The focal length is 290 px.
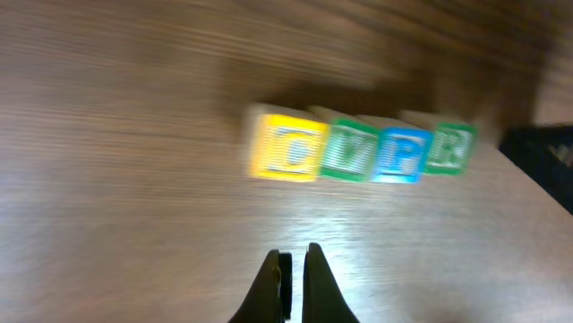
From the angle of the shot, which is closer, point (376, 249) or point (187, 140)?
point (187, 140)

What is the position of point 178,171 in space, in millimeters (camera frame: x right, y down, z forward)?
(-55, 5, 149)

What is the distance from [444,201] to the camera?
208 mm

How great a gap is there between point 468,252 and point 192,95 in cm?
24.2

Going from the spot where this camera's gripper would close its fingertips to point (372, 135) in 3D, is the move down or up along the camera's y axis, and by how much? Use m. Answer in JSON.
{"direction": "up", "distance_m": 0.046}

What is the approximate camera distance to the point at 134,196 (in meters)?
0.15

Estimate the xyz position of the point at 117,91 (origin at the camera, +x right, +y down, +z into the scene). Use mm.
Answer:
(-76, -32, 129)

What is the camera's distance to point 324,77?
152 millimetres

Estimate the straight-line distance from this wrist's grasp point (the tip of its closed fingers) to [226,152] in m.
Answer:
0.07

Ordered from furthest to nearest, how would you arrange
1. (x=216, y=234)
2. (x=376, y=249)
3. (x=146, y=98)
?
(x=376, y=249)
(x=216, y=234)
(x=146, y=98)

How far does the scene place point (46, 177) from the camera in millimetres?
133

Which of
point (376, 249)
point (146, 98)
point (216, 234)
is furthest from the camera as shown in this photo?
point (376, 249)

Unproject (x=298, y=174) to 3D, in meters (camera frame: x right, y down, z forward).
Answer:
(0.005, 0.006, 0.132)

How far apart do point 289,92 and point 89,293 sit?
0.506 ft

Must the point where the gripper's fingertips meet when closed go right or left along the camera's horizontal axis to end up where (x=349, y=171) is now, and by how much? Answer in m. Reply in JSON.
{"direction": "right", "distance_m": 0.031}

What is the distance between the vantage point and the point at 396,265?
217 millimetres

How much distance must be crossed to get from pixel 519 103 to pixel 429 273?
141 mm

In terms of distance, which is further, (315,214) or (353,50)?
(315,214)

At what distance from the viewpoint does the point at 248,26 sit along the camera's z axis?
0.13 m

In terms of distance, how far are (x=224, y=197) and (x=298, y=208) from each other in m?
0.04

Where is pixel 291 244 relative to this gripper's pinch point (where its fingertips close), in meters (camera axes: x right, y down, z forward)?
(0.004, 0.018, 0.089)

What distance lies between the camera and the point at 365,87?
0.16 meters

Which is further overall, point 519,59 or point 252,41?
point 519,59

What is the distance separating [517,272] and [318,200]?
0.23m

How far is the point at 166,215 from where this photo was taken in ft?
0.51

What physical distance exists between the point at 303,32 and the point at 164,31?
0.210 ft

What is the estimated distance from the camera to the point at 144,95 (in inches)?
5.20
